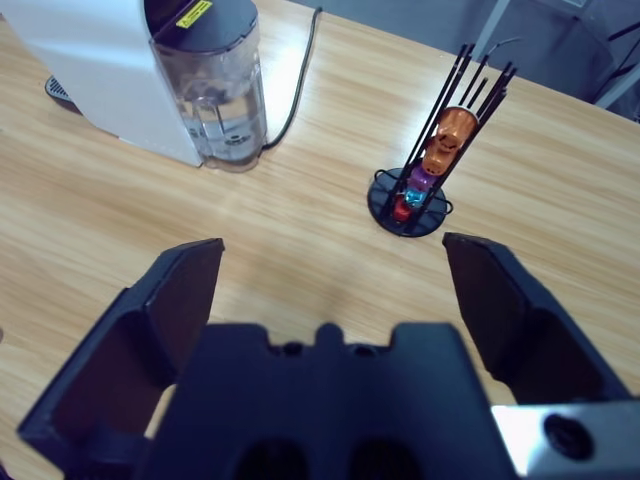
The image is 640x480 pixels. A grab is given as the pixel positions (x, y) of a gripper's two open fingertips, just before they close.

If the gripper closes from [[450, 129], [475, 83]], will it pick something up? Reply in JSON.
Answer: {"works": false, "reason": "slips"}

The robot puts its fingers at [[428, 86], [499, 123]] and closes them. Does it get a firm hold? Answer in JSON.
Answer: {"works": true}

